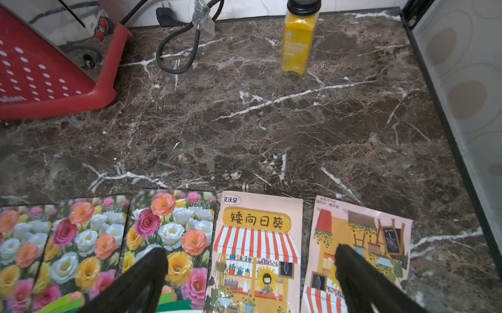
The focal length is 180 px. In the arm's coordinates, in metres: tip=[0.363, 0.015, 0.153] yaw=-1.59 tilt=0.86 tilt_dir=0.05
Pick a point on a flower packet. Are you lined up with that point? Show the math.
Flower packet: pixel (171, 218)
Spot straight below the gripper: (259, 243)
Gap right in the image: about -0.122 m
Gap up in the image: about 0.027 m
Image right, in the arm's axes = (cos(yaw), sin(yaw)) = (cos(-1.59), sin(-1.59)) = (-0.019, -1.000)
Image up, in the arm's axes = (-sin(yaw), cos(yaw)) = (1.000, -0.019)
Move = gap right * image right + gap up * image up = -0.122 * (-0.019, -1.000) + 0.027 * (1.000, -0.019) = (0.029, 0.121) m
New position = tip + move = (0.363, 0.015) + (0.029, 0.121) = (0.392, 0.136) m
Distance to move = sqrt(0.029^2 + 0.121^2) = 0.124 m
Lined up (within 0.02 m)? 0.124 >= 0.02, so no
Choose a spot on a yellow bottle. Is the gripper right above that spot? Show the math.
Yellow bottle: pixel (302, 14)
Spot straight below the gripper: (259, 243)
Gap right in the image: about 0.061 m
Gap up in the image: about 0.248 m
Image right, in the arm's axes = (cos(yaw), sin(yaw)) = (cos(-1.59), sin(-1.59)) = (-0.019, -1.000)
Image up, in the arm's axes = (-sin(yaw), cos(yaw)) = (1.000, -0.019)
Move = gap right * image right + gap up * image up = 0.061 * (-0.019, -1.000) + 0.248 * (1.000, -0.019) = (0.247, -0.066) m
New position = tip + move = (0.363, 0.015) + (0.247, -0.066) = (0.610, -0.051) m
Distance to move = sqrt(0.247^2 + (-0.066)^2) = 0.256 m
Lined up (within 0.02 m)? 0.256 >= 0.02, so no
